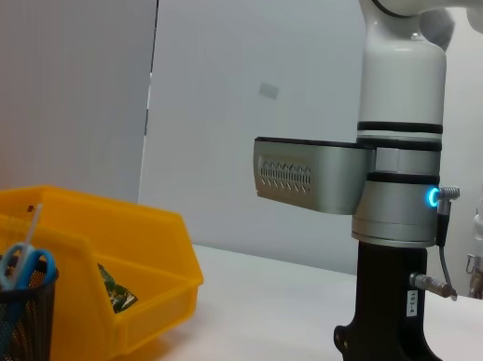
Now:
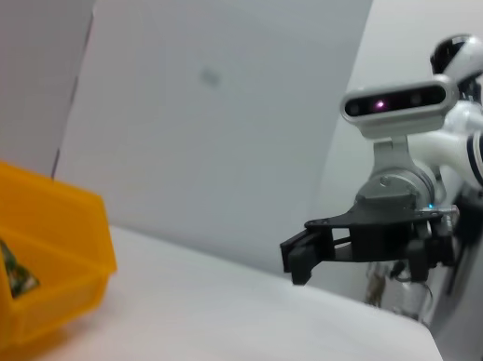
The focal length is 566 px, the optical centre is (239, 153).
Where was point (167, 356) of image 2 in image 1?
[261, 357]
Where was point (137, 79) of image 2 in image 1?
[202, 104]
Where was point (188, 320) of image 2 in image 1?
[278, 323]
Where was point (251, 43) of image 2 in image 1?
[304, 53]
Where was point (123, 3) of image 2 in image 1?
[180, 36]
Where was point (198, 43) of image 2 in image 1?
[254, 61]
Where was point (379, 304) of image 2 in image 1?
out of view
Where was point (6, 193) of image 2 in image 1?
[99, 223]
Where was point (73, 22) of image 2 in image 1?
[138, 61]
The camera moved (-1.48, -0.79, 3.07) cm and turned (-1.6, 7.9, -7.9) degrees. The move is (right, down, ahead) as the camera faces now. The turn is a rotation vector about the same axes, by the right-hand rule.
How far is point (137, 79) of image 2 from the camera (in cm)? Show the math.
Same point in image 1: (202, 104)
Lens distortion: small
Without the rotation = (202, 104) rotated by (1.6, -7.9, 7.9) degrees = (131, 77)
Parallax in x = 131 - 137 = -6 px, too small to triangulate
Estimated depth ≈ 85.7 cm
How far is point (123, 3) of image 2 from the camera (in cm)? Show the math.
Same point in image 1: (180, 36)
Lens distortion: small
Without the rotation = (180, 36) rotated by (1.6, -7.9, 7.9) degrees = (118, 4)
Parallax in x = 118 - 123 = -5 px, too small to triangulate
Estimated depth ≈ 85.0 cm
